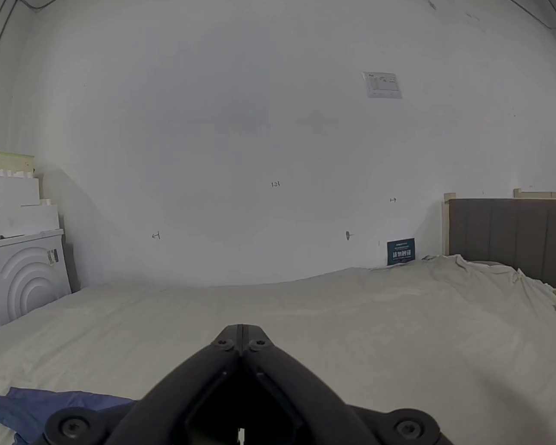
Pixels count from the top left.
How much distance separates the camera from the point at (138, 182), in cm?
113.9cm.
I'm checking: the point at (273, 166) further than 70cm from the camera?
Yep.
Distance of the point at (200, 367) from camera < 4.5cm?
Nope.
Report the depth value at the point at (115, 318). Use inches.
27.6in.
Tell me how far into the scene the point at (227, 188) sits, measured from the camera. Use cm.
116.5cm.
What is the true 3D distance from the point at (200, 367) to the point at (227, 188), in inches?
44.7in.
